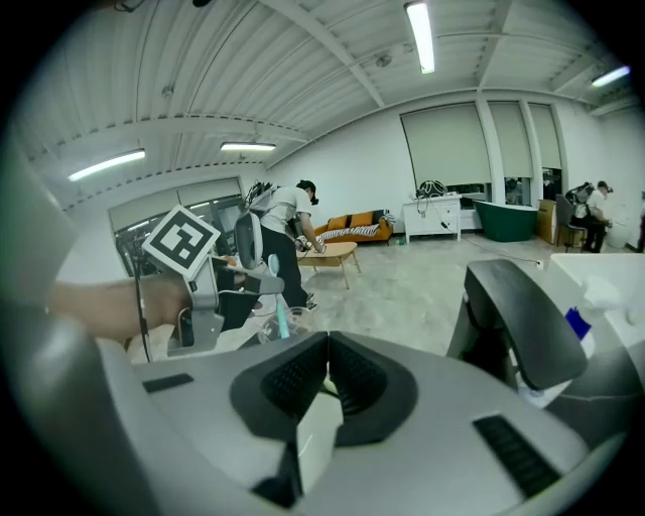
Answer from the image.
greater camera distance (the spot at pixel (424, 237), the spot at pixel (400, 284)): the spot at pixel (424, 237)
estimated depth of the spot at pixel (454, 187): 2.3 m
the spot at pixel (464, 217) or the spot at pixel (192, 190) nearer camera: the spot at pixel (464, 217)
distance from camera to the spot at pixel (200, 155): 2.3 m
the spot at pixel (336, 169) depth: 3.3 m
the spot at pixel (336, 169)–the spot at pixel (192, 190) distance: 3.5 m
